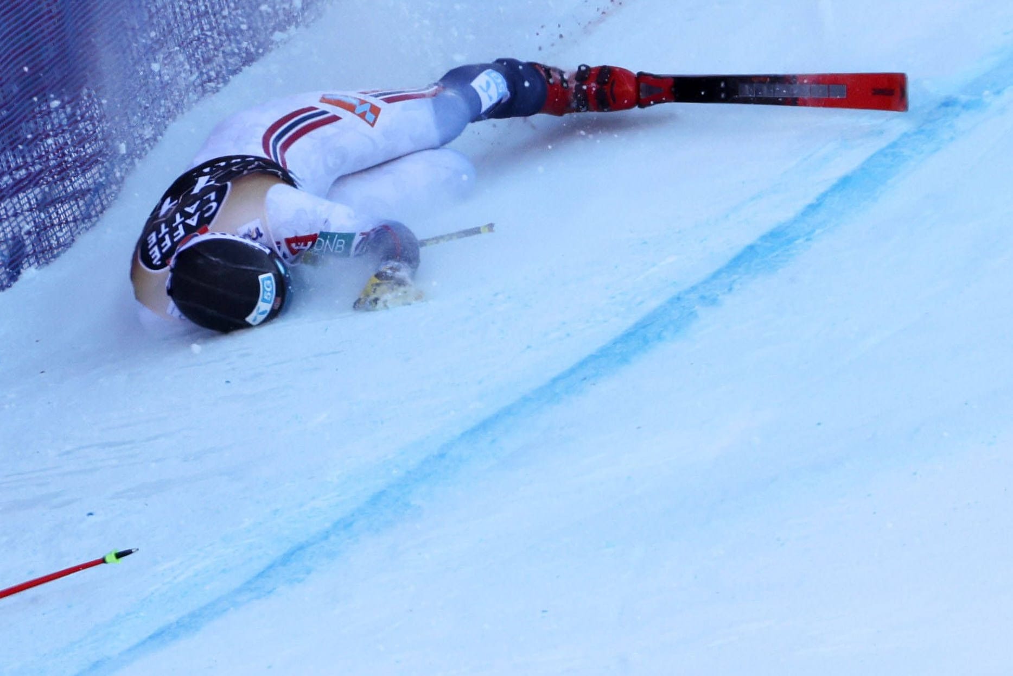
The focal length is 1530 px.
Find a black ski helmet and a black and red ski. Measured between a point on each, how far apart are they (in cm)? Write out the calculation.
Black ski helmet: at (227, 282), depth: about 310.6 cm
Black and red ski: at (778, 90), depth: about 361.8 cm
Gap in the image plane: about 129.9 cm
Depth gap = 361.8 - 310.6 = 51.2 cm
Distance = sqrt(gap in the image plane^2 + depth gap^2) = sqrt(129.9^2 + 51.2^2) = 139.6 cm
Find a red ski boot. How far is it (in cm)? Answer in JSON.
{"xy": [588, 89], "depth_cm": 390.4}
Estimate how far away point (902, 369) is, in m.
2.62
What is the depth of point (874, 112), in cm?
349.4
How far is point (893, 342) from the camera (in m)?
2.68
